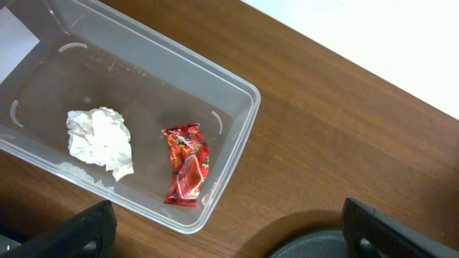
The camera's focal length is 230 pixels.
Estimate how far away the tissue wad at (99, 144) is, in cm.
30.9
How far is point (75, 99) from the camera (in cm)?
33.4
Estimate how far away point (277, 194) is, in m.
0.36
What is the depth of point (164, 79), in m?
0.36
